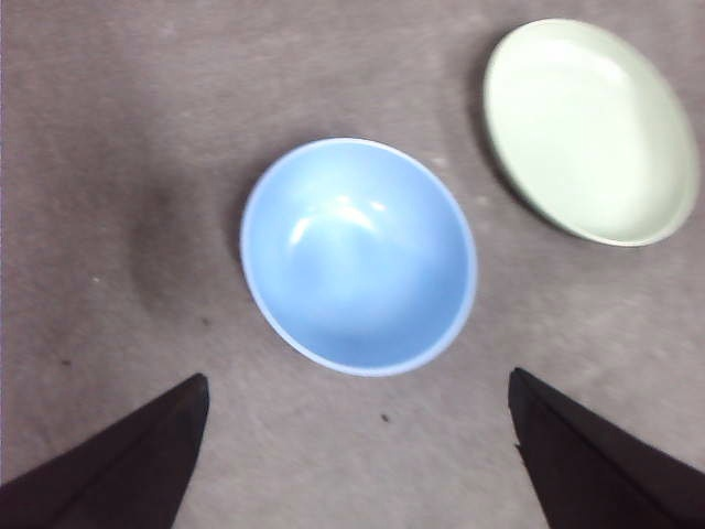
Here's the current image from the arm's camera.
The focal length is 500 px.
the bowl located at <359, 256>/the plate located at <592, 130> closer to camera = bowl
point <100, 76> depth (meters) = 0.315
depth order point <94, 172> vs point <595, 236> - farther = point <595, 236>
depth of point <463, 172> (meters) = 0.382
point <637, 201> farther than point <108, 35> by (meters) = 0.097
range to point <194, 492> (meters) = 0.271
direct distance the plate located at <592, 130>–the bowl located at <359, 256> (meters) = 0.247
